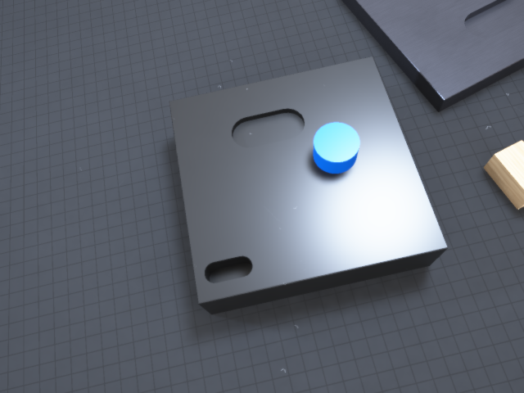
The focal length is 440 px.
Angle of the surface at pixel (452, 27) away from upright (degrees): 90
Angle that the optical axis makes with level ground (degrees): 66
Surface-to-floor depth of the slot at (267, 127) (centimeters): 0.5
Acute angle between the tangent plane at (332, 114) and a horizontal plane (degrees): 0
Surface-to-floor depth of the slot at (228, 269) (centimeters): 1.7
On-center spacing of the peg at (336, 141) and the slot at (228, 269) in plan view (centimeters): 10.7
